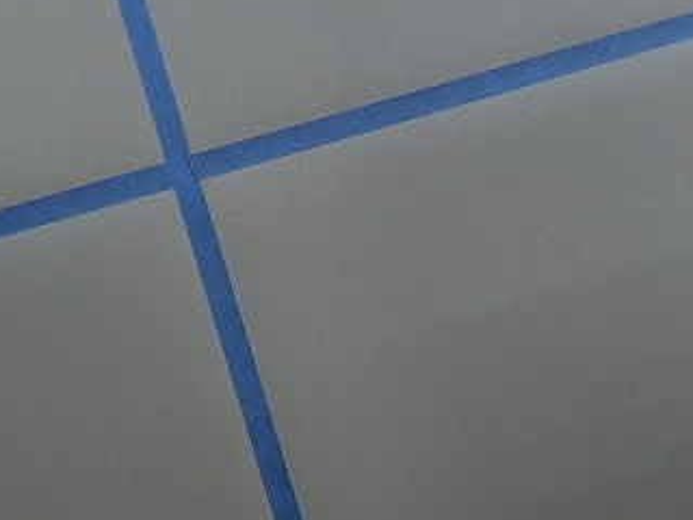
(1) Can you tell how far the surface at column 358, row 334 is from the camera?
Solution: Maybe 37.3 centimetres.
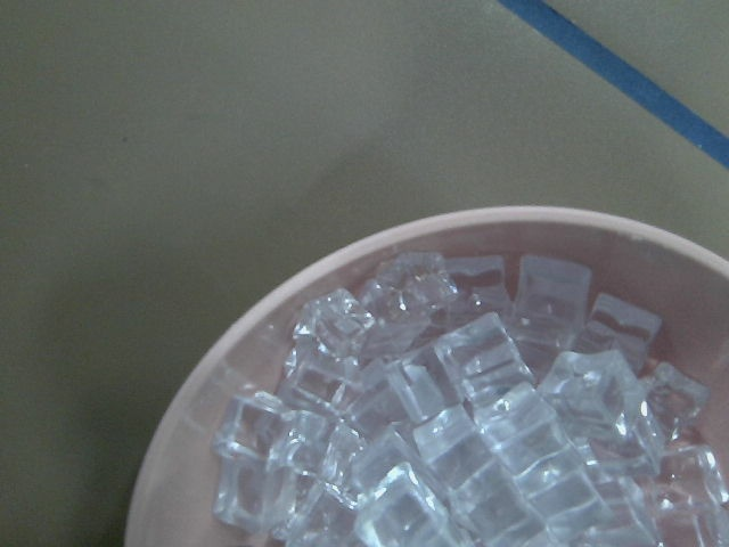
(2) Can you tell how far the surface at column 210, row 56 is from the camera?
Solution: Maybe 21.0 centimetres.
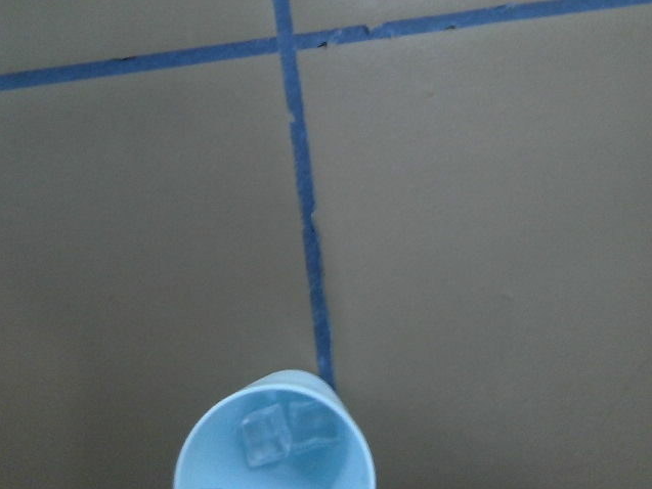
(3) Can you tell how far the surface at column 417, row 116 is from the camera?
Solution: Maybe 27.6 centimetres.
